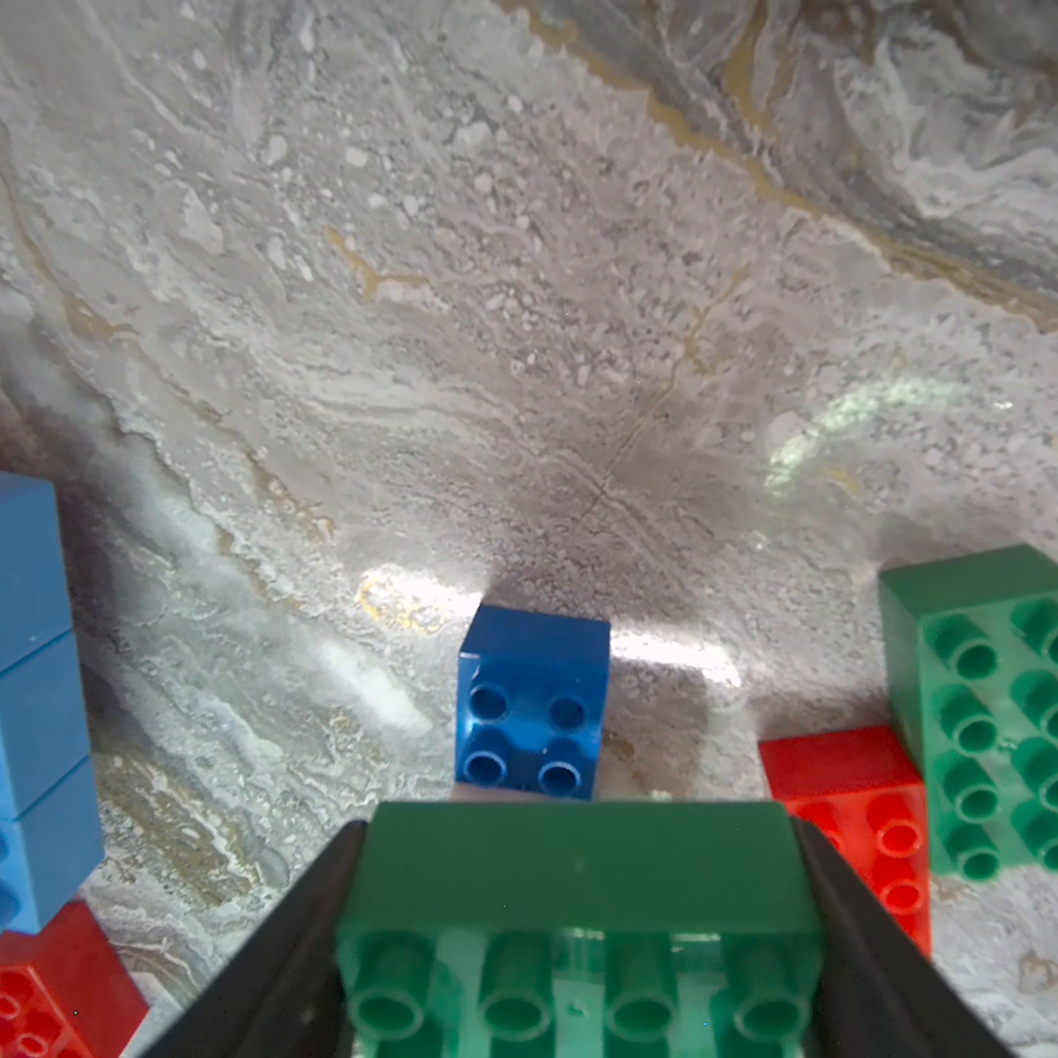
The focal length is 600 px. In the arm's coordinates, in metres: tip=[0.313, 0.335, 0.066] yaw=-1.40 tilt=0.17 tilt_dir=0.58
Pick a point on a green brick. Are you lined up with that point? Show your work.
Green brick: at (545, 931)
Spot straight below the gripper: (576, 857)
Error right in the image ≈ -0.004 m
Error up in the image ≈ 0.009 m (as if seen from straight overhead; perspective puts the point's pixel below the landing spot)
Image right, in the arm's axes = (cos(yaw), sin(yaw)) = (cos(-1.40), sin(-1.40)) = (0.170, -0.985)
Image up, in the arm's axes = (-sin(yaw), cos(yaw)) = (0.985, 0.170)
Move = error right × image right + error up × image up = -0.004 × (0.170, -0.985) + 0.009 × (0.985, 0.170) = (0.008, 0.005) m
Goal = tip + move = (0.313, 0.335) + (0.008, 0.005) = (0.321, 0.340) m
Distance to move = √(0.008² + 0.005²) = 0.009 m
Lined up (within 0.02 m)? 0.009 < 0.02, so yes
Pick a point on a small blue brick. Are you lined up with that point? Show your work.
Small blue brick: at (532, 659)
Spot straight below the gripper: (576, 857)
Error right in the image ≈ -0.012 m
Error up in the image ≈ 0.013 m
Image right, in the arm's axes = (cos(yaw), sin(yaw)) = (cos(-1.40), sin(-1.40)) = (0.170, -0.985)
Image up, in the arm's axes = (-sin(yaw), cos(yaw)) = (0.985, 0.170)
Move = error right × image right + error up × image up = -0.012 × (0.170, -0.985) + 0.013 × (0.985, 0.170) = (0.011, 0.014) m
Goal = tip + move = (0.313, 0.335) + (0.011, 0.014) = (0.324, 0.349) m
Distance to move = √(0.011² + 0.014²) = 0.018 m
Lined up (within 0.02 m)? 0.018 < 0.02, so yes
